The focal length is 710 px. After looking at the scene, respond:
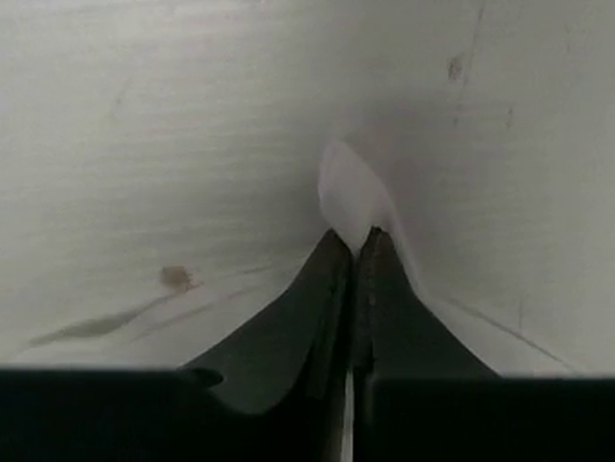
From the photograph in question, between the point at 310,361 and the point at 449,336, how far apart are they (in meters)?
0.019

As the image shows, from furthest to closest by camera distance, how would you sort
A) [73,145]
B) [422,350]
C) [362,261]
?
1. [73,145]
2. [362,261]
3. [422,350]

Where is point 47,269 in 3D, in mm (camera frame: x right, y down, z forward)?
(-53, 8, 154)

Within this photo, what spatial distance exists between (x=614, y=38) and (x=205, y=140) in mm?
85

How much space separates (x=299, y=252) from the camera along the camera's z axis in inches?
6.00

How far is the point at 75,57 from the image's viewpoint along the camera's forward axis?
0.458 feet

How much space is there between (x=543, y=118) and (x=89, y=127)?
91 millimetres

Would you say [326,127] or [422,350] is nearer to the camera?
[422,350]

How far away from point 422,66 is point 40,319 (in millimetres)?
96

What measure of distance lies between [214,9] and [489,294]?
83 millimetres

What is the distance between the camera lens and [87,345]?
0.161m

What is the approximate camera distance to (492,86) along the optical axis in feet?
0.454

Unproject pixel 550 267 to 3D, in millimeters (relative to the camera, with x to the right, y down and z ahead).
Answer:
(53, 8, 152)

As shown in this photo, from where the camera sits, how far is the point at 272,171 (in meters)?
0.146

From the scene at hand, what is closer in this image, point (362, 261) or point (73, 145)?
point (362, 261)

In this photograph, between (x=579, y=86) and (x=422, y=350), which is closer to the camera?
(x=422, y=350)

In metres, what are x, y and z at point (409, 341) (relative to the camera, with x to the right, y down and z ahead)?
(0.013, 0.014, 0.089)

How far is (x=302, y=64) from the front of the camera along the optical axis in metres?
0.138

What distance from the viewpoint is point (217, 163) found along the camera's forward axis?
146 mm

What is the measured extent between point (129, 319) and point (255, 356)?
0.259ft

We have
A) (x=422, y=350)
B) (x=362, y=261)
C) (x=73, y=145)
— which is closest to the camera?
(x=422, y=350)

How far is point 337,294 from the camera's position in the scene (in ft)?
0.358

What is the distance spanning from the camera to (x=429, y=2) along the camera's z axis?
0.437 ft
